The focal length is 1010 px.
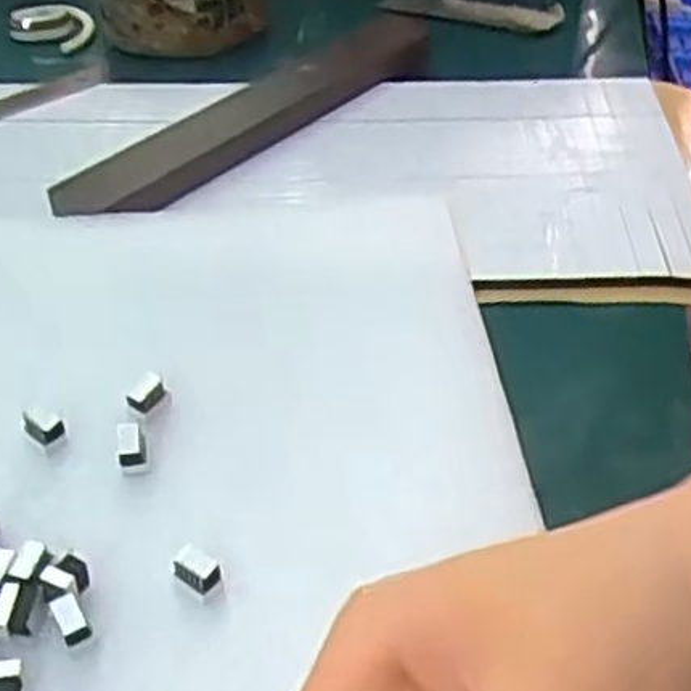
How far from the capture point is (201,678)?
267 mm

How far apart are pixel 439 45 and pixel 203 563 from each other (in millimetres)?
325

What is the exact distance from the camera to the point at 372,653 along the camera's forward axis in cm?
20.3

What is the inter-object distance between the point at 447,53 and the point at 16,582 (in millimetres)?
349

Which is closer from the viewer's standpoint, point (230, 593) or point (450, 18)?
point (230, 593)

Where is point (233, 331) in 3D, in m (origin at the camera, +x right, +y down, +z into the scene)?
(-0.038, -0.005, 0.348)

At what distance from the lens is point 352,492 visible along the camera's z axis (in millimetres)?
311

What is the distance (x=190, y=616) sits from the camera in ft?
0.92

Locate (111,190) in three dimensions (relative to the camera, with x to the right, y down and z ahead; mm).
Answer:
(-95, -63, 410)

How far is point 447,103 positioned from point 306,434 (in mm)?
217

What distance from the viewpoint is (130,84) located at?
49.7 centimetres

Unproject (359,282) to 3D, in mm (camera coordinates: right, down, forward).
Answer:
(5, -23, 372)

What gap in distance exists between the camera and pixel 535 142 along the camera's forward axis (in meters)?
0.45

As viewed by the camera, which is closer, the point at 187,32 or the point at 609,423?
the point at 609,423

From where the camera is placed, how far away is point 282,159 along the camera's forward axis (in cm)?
44.4

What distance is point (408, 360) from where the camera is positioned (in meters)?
0.35

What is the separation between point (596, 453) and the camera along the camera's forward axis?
33.7cm

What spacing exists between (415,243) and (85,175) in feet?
0.46

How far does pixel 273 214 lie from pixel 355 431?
0.362 ft

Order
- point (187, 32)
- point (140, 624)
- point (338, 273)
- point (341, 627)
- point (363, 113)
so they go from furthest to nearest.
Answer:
point (187, 32), point (363, 113), point (338, 273), point (140, 624), point (341, 627)

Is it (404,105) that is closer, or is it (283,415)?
(283,415)

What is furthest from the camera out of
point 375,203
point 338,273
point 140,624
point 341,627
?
point 375,203

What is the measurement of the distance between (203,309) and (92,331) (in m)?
0.04
